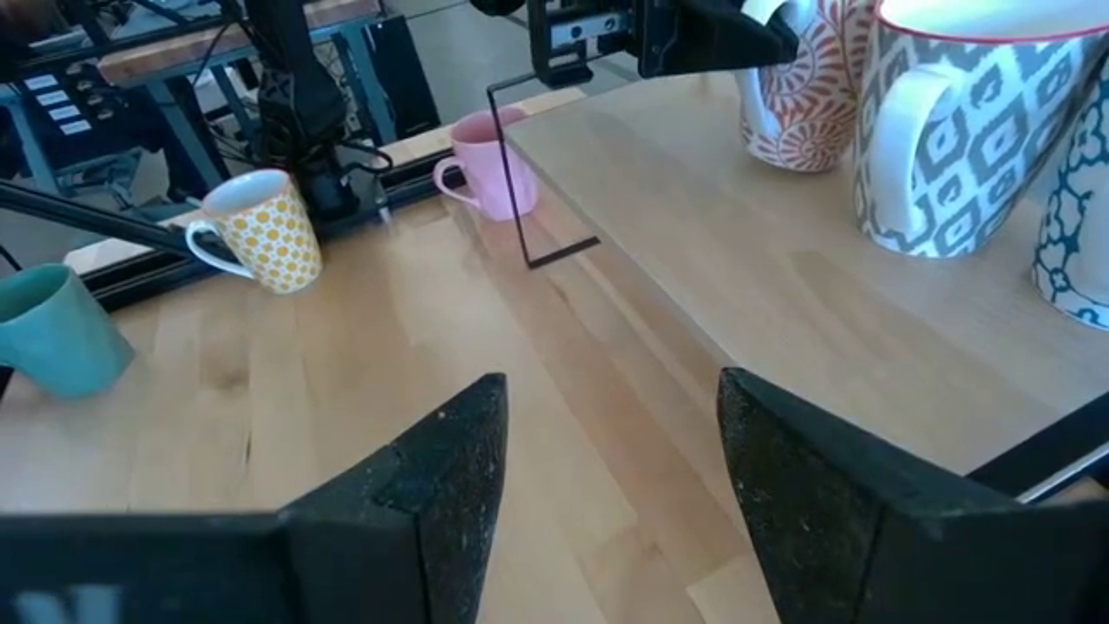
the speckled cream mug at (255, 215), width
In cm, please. Approximately 11.8 centimetres
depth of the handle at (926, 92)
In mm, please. Approximately 219 millimetres
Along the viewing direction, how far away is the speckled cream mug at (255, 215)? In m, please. Approximately 0.529 metres
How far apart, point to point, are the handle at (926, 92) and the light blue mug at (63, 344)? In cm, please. Approximately 64.3 centimetres
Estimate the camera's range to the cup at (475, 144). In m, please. Approximately 0.562 metres
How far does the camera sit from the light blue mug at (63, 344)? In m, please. Approximately 0.487 metres
